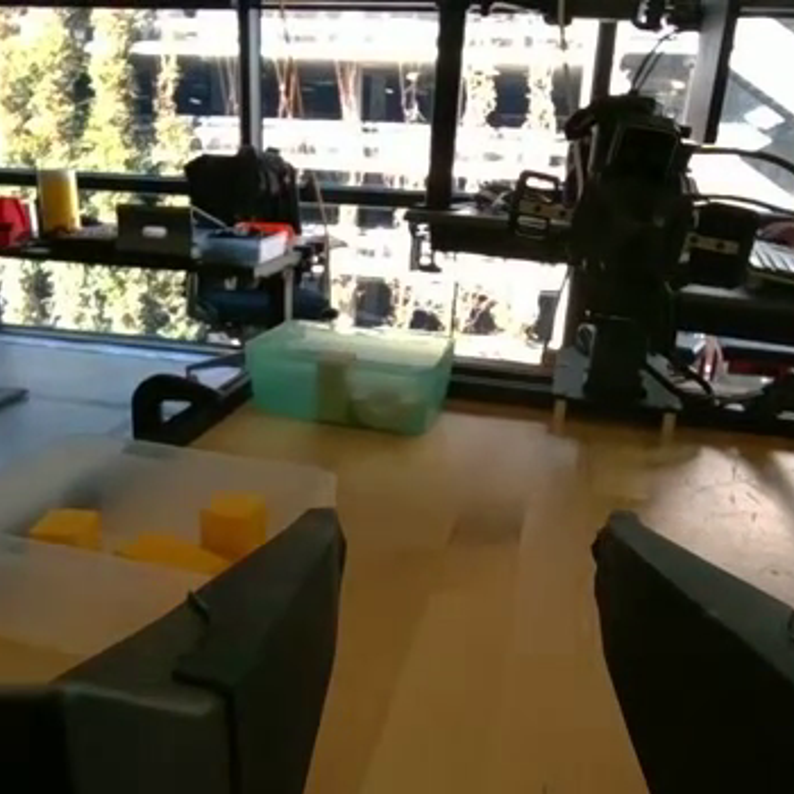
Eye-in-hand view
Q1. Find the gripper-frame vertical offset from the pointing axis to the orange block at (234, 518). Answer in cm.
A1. It's 14.7cm down.

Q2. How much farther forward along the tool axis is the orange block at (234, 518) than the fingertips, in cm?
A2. I'd say 28.8cm.

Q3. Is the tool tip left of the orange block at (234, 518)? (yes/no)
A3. no

